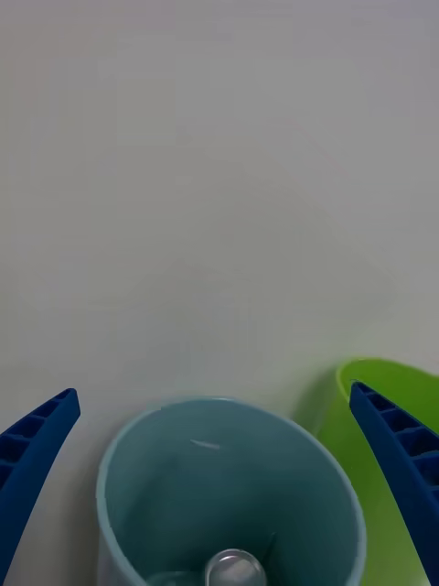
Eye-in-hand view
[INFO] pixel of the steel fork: No steel fork visible.
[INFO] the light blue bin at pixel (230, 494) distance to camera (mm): 317
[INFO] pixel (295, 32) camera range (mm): 226
